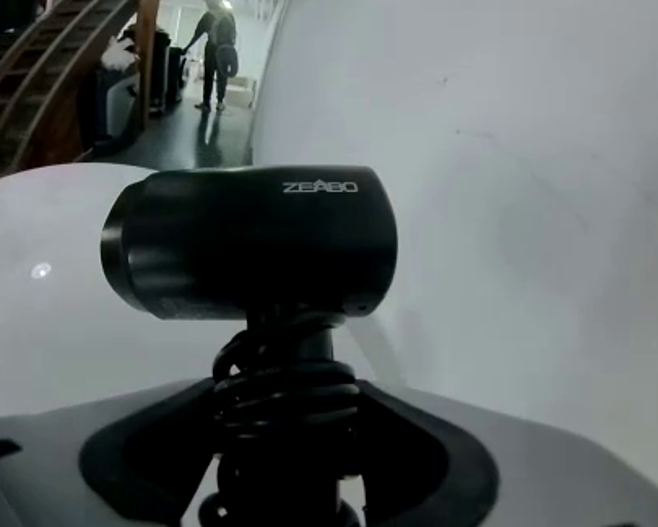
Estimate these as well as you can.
Prompt: What's the z-distance of the barrel @ (160, 74) from the camera, in centimeters? A rough figure will do. Leave out the unit.
Response: 190

Prompt: Measured from the camera, is the wrapped handle @ (280, 413) farther than the surface at (210, 132)? Answer yes or no.
Response: No

Prompt: For this image, determine the depth of the surface at (223, 301). Answer in centimeters. A rough figure will do. Leave out the unit.
Response: 9

Prompt: How far into the scene is the surface at (148, 282), counting from the camera, in centimeters? A rough figure will do. Leave out the unit.
Response: 8

Prompt: Relative to the camera, is the surface at (476, 142) nearer than the surface at (186, 103)? Answer yes or no.
Response: Yes

Prompt: Depth estimate for the surface at (470, 148), please. Answer in centimeters. A rough figure will do. Leave out the unit.
Response: 19

Prompt: Tell me if the surface at (439, 91) is nearer to the camera than 44 cm. Answer yes or no.
Response: Yes

